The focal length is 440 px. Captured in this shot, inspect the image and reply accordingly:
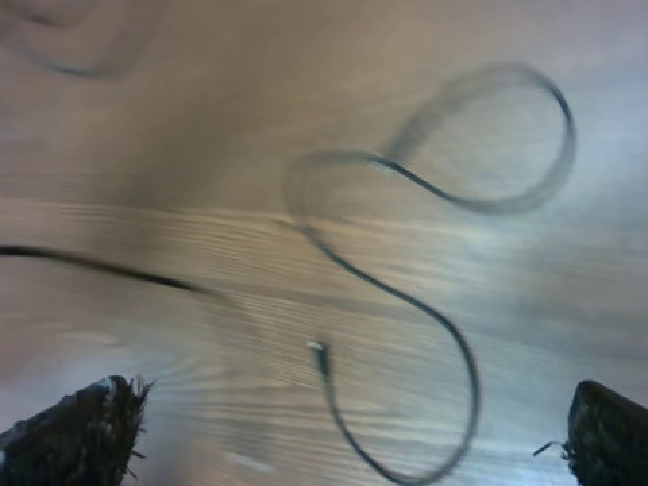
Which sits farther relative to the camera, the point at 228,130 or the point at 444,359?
the point at 228,130

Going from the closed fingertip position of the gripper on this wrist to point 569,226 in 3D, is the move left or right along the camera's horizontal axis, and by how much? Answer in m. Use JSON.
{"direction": "right", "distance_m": 0.168}

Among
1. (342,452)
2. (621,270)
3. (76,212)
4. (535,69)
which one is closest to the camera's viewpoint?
(621,270)

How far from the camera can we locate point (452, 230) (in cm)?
34.3

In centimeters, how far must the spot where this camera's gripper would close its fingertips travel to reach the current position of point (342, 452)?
34.7

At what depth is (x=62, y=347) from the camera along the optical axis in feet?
2.020

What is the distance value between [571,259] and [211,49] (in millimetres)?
397

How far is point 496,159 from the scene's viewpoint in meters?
0.323

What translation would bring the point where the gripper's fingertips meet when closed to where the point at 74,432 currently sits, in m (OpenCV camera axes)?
(-0.050, -0.002, -0.017)

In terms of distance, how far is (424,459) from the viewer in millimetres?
363

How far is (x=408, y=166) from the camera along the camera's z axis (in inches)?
14.13

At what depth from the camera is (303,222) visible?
0.413 m

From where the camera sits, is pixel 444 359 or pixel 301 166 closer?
pixel 444 359

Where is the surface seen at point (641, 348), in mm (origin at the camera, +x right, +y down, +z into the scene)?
(217, 72, 280)

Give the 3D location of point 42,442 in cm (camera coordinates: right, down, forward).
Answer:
(-4.3, 3.0, 7.0)

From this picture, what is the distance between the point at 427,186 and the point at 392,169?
35mm

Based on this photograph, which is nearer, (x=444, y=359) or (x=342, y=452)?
(x=444, y=359)

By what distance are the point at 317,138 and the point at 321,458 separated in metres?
0.299

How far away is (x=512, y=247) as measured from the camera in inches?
12.61

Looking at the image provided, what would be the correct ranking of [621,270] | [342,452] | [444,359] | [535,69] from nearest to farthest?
1. [621,270]
2. [535,69]
3. [444,359]
4. [342,452]

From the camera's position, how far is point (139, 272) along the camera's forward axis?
0.531 meters

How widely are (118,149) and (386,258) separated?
365 millimetres

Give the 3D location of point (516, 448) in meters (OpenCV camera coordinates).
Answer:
(0.148, 0.158, 0.325)

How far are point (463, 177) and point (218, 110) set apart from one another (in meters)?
0.265

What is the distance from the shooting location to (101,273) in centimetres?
56.7

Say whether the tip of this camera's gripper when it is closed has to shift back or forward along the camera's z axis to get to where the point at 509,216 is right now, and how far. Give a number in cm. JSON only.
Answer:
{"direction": "forward", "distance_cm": 22.6}

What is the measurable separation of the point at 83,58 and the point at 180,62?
17.2 cm
